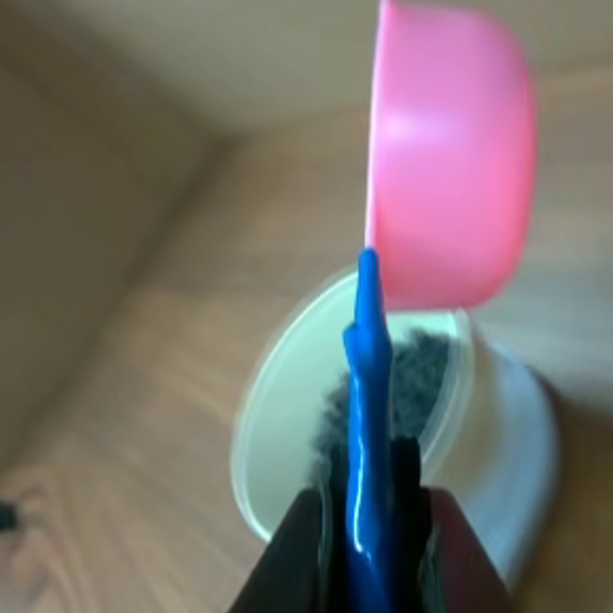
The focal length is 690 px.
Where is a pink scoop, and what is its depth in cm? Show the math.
Pixel: (452, 109)
Edges: (369, 150), (534, 157)
Span in pixels = √((534 - 369)² + (157 - 150)²) = 165 px
Actual span ≈ 3.6 cm
Distance from the camera = focal length × actual span / span in pixels = 690 × 3.6 / 165 = 15.1 cm
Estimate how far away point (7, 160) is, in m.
0.938
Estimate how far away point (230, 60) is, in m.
0.859
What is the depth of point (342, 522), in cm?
8.2
